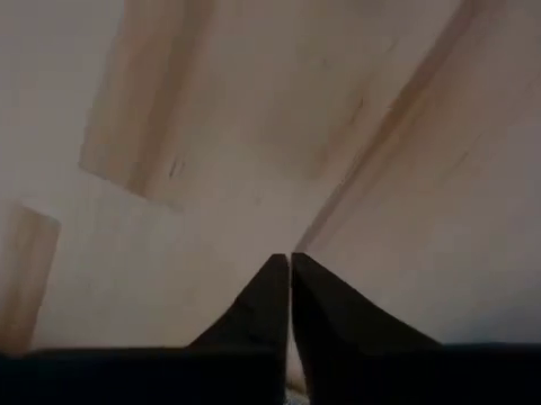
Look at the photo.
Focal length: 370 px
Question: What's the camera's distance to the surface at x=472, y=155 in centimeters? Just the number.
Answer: 13.3

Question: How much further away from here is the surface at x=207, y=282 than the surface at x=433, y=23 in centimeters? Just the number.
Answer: 4.7

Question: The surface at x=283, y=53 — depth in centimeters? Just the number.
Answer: 12.1

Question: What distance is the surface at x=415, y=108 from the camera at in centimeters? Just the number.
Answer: 12.7

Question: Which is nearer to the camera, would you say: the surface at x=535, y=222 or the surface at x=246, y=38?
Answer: surface at x=246, y=38

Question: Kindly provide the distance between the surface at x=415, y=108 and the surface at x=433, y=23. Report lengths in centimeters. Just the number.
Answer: 2.7

